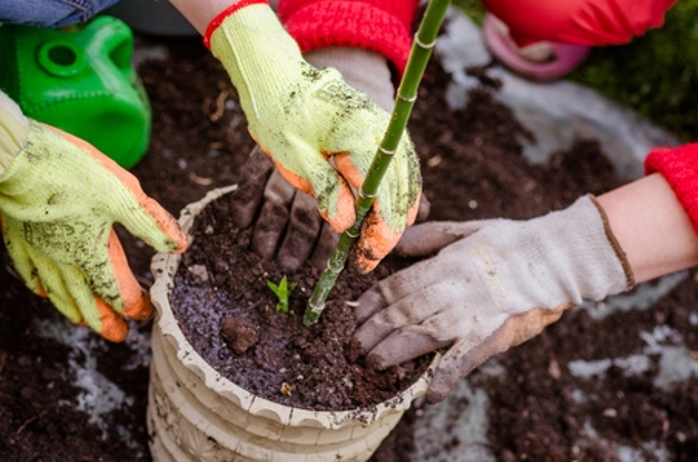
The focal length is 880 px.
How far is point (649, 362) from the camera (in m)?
0.853
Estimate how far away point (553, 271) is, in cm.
65.2
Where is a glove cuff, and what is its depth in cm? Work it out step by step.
Location: (578, 254)
Endpoints: (547, 214), (610, 294)
Apparent size = sqrt((610 - 547)^2 + (294 - 214)^2) = 102 px
Actual size ≈ 7.5 cm
Distance from the camera = focal length * actual size / apparent size = 880 * 7.5 / 102 = 64.7 cm
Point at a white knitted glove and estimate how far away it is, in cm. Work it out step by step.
Location: (489, 288)
Endpoints: (356, 338), (612, 239)
Apparent size = sqrt((612 - 356)^2 + (338 - 239)^2) = 274 px
Actual size ≈ 20.0 cm
Distance from the camera = focal length * actual size / apparent size = 880 * 20.0 / 274 = 64.2 cm
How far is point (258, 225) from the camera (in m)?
0.644
